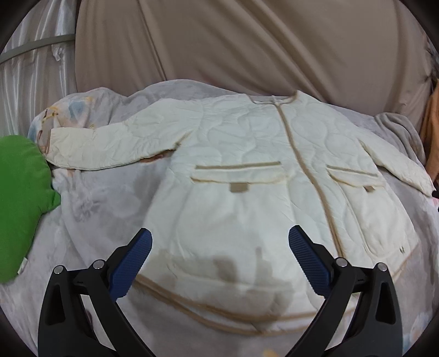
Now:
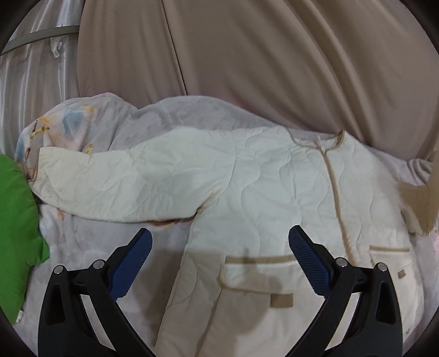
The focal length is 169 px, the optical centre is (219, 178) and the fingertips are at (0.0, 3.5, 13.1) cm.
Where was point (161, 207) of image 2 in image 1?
[150, 147]
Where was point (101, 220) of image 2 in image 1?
[105, 167]
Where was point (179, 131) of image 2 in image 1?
[161, 101]
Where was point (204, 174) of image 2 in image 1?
[180, 124]
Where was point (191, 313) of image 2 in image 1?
[169, 201]
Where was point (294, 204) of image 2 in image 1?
[249, 136]
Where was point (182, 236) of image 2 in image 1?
[166, 163]
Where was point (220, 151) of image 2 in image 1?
[191, 111]
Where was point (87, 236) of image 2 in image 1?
[93, 180]
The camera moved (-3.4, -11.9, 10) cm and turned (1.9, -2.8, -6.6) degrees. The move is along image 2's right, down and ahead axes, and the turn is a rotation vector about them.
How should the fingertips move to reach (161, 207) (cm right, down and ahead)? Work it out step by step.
Match in image 1: (150, 147)
Lens distortion: too large to triangulate
Depth ≈ 26.0 cm
Right of the camera ≈ -9.4 cm
Down from the camera ≈ 4.7 cm
Offset = (right, down, depth) - fingertips = (-9.4, 4.7, 26.0) - (0.0, 3.5, 13.1) = (-9.4, 1.2, 12.9) cm
Would closing now pinch that exact spot? no
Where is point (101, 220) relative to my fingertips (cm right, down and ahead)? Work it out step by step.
Match in image 1: (105, 167)
Lens distortion: too large to triangulate
Depth ≈ 24.1 cm
Right of the camera ≈ -21.0 cm
Down from the camera ≈ 7.4 cm
Offset = (right, down, depth) - fingertips = (-21.0, 7.4, 24.1) - (0.0, 3.5, 13.1) = (-21.0, 3.9, 11.0) cm
Would closing now pinch that exact spot? no
